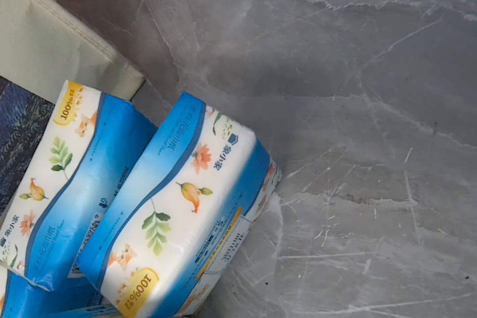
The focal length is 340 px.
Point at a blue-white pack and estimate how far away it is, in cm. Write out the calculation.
Location: (158, 252)
Endpoints: (121, 312), (238, 123)
Apparent span = sqrt((238 - 121)**2 + (312 - 123)**2) = 222 px
Physical span ~ 12.7 cm
Depth = focal length * physical span / apparent span = 340 * 12.7 / 222 = 19.5 cm
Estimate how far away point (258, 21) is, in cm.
31.8
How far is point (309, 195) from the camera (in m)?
0.272
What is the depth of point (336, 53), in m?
0.287
